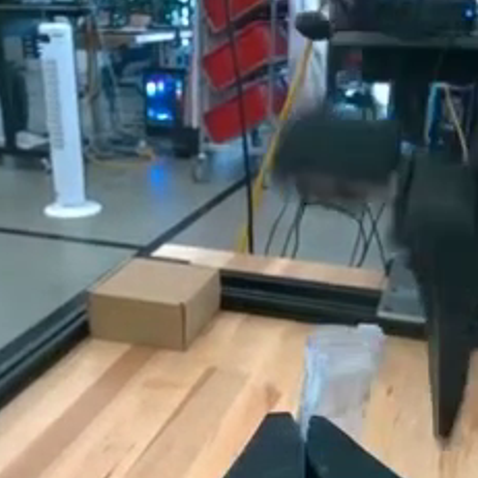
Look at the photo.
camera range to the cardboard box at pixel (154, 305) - 657 millimetres
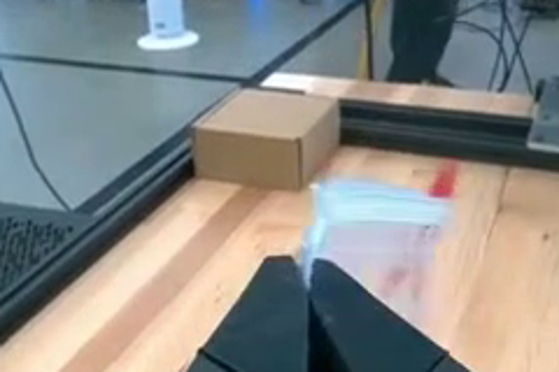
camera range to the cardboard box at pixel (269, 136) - 658 millimetres
